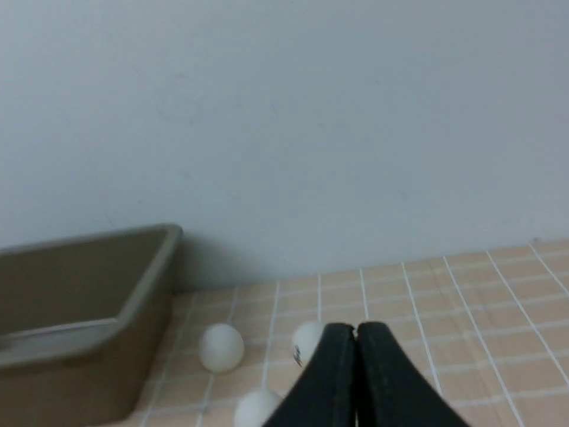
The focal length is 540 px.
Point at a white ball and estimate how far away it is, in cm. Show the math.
Position in the image: (222, 346)
Endpoints: (221, 324), (221, 372)
Apparent size = 372 − 324 = 48 px
Real size ≈ 4.1 cm
Depth = focal length × real size / apparent size = 540 × 4.1 / 48 = 46.1 cm
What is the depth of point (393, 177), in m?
0.580
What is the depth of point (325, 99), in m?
0.545
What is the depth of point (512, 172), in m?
0.578
